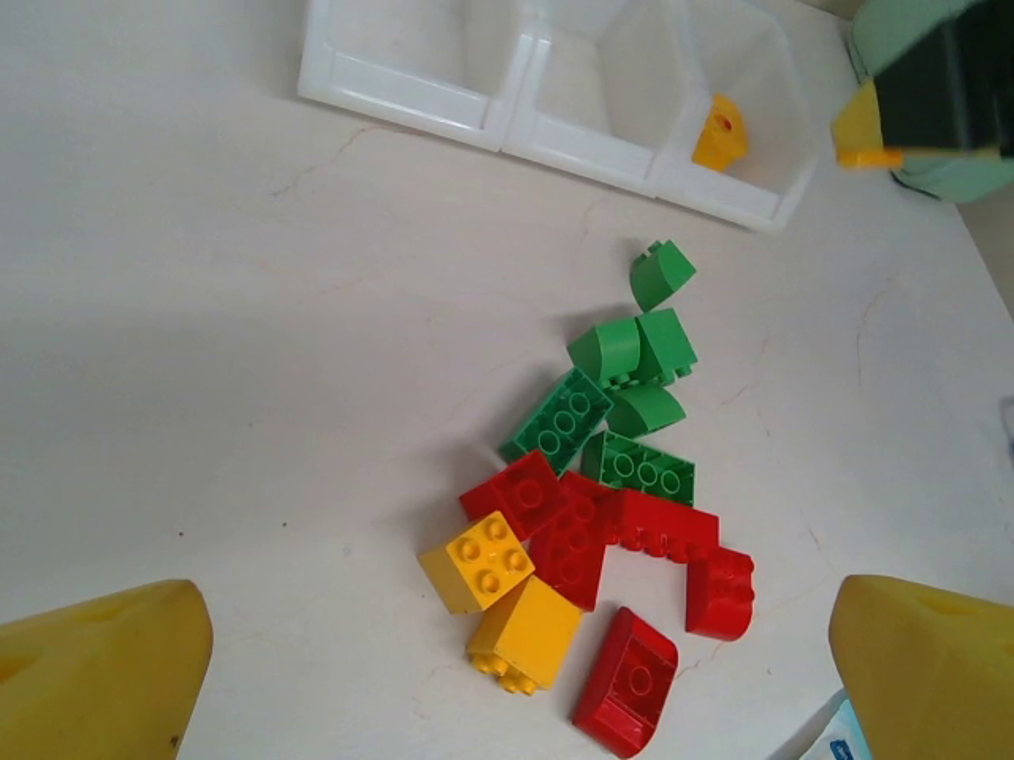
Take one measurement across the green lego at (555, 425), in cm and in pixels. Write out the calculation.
Physical size ≈ 3.0 cm
Edge pixels: (538, 410), (580, 448)
Apparent size = √((580 − 538)² + (448 − 410)²) = 57 px
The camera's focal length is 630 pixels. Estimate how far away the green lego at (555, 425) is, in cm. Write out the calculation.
Distance from the camera = focal length × physical size / apparent size = 630 × 3.0 / 57 = 33.2 cm
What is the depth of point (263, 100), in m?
0.35
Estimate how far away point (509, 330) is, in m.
0.36
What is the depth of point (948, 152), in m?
0.29
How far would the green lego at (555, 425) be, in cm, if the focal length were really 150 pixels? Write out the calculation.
Distance from the camera = focal length × physical size / apparent size = 150 × 3.0 / 57 = 7.9 cm
